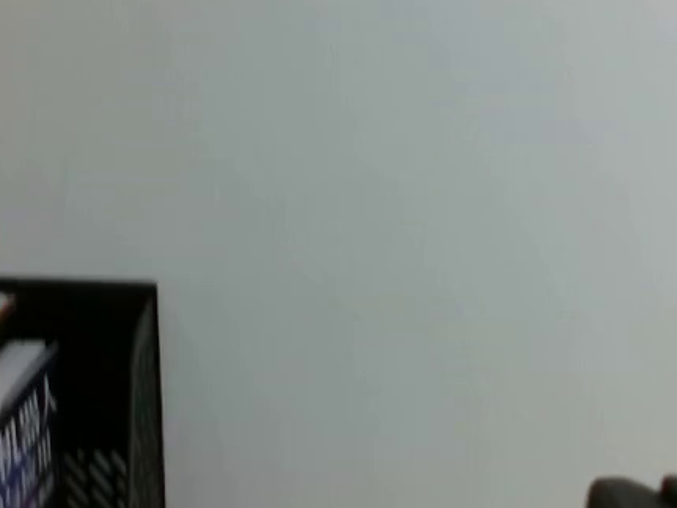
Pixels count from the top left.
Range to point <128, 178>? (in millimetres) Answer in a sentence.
I'd estimate 557 millimetres.
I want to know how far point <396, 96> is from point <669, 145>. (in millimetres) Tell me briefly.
roughly 156 millimetres
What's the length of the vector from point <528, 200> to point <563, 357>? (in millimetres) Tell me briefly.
106 millimetres or so.
